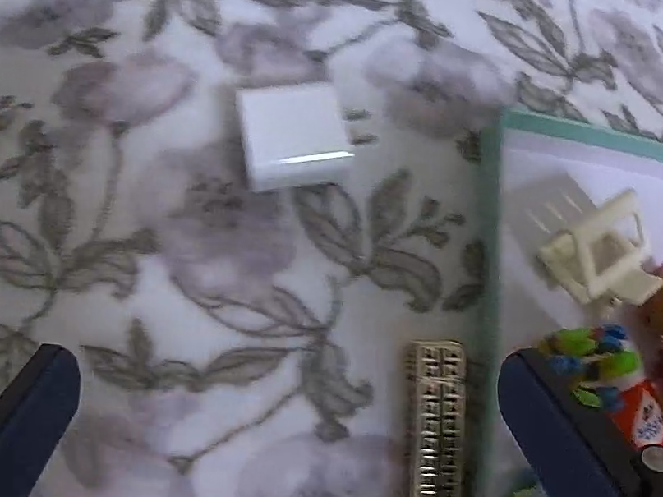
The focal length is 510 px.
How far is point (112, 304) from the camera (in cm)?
19.8
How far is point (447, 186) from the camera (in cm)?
22.6
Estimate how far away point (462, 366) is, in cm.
18.3
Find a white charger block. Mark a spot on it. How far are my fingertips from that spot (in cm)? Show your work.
Where the fingertips would meet: at (283, 331), depth ≈ 13.1 cm
White charger block: at (296, 139), depth ≈ 20.1 cm
Ahead = object depth − fingertip depth = 20.1 − 13.1 = 7.0 cm
Right of the fingertips ≈ 0.5 cm
Down from the fingertips ≈ -5.9 cm
Straight-line distance = √(ahead² + right² + down²) = √(7.0² + 0.5² + (-5.9)²) = 9.2 cm
